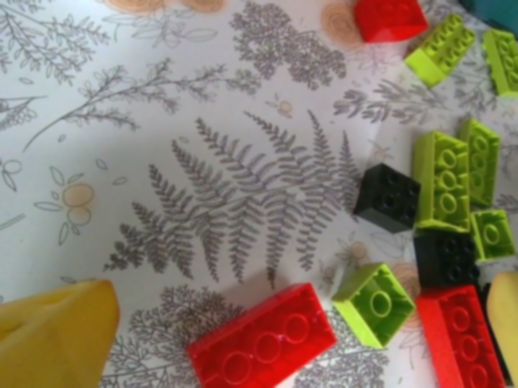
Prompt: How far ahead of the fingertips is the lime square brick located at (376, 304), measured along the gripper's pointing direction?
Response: The lime square brick located at (376, 304): 3 inches.

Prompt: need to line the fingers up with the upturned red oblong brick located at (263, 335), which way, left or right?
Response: Left, as far as I can tell.

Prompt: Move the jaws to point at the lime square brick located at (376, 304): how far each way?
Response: Shift 2 inches to the right and 4 inches down.

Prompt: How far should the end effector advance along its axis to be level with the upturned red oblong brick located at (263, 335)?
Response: 2 inches from the fingertips.

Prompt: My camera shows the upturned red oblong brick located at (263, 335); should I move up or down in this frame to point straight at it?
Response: Move down in the image.

